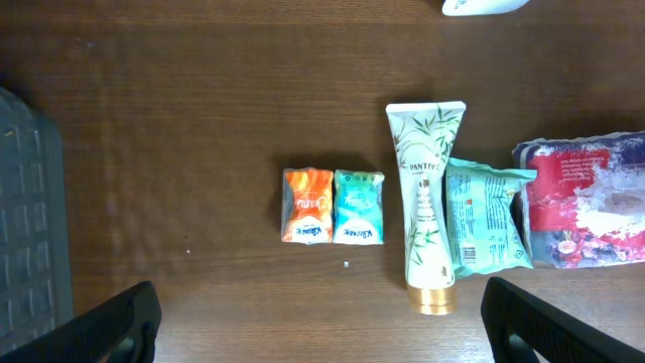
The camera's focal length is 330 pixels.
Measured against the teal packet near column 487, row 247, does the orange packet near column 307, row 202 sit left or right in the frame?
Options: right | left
left
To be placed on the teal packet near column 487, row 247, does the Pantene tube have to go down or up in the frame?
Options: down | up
down
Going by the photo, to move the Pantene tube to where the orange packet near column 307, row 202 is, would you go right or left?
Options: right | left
left
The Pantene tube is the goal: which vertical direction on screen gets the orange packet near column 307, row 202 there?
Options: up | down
up
